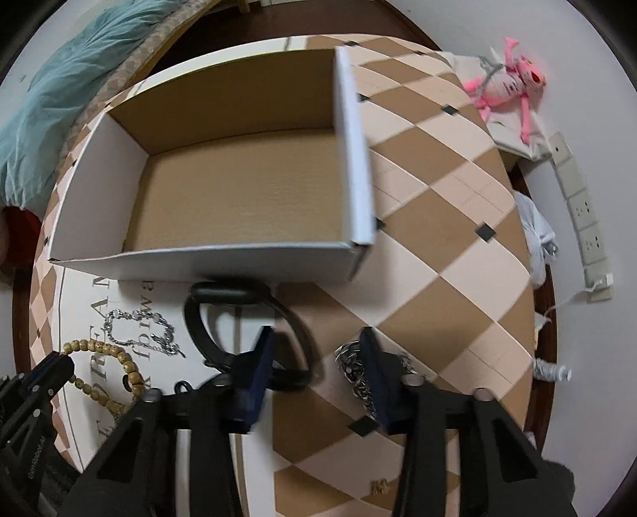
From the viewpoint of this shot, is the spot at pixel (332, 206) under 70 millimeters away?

Nope

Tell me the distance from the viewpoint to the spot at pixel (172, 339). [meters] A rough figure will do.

Roughly 0.13 meters

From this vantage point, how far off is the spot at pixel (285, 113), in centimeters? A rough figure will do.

Roughly 14 centimeters

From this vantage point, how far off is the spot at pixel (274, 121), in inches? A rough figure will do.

Roughly 6 inches

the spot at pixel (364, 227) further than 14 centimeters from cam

Nope

